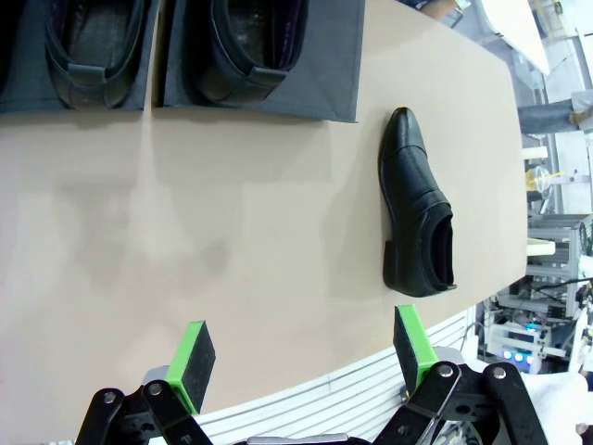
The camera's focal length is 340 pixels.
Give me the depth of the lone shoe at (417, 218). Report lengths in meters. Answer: I'd estimate 0.41 meters.
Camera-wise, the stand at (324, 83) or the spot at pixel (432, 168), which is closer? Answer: That's the stand at (324, 83).
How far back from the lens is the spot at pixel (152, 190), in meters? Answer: The spot at pixel (152, 190) sits about 0.32 meters away.
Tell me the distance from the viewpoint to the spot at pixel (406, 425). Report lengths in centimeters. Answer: Its depth is about 7 centimeters.
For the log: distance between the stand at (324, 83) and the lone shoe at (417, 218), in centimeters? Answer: Estimated: 20 centimeters.
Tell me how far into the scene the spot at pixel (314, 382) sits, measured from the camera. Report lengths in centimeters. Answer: Close to 59 centimeters.
